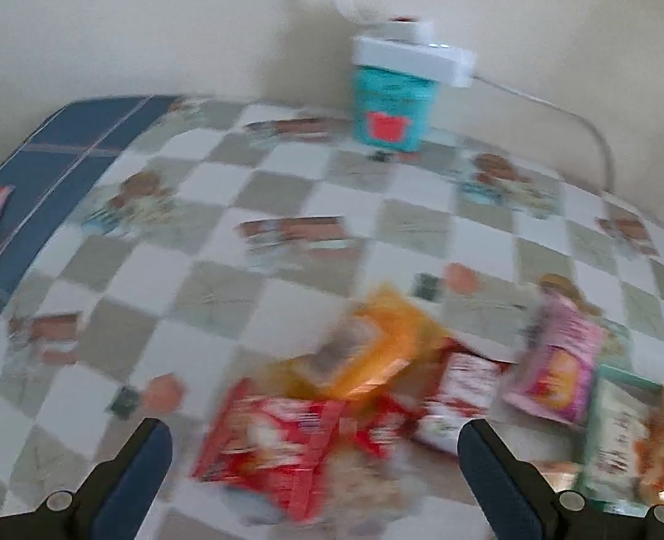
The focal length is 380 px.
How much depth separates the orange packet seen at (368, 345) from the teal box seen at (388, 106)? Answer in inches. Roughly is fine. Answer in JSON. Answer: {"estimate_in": 6}
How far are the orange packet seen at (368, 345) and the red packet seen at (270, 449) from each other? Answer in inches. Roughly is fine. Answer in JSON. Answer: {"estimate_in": 3}
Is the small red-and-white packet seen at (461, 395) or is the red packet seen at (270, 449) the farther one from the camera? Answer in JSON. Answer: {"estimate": "small red-and-white packet"}
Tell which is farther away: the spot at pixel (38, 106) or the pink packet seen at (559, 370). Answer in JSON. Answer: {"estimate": "spot at pixel (38, 106)"}
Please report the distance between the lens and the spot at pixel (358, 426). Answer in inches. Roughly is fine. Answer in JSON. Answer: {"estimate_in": 8}
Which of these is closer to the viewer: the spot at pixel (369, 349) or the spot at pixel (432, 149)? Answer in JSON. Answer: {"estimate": "spot at pixel (369, 349)"}
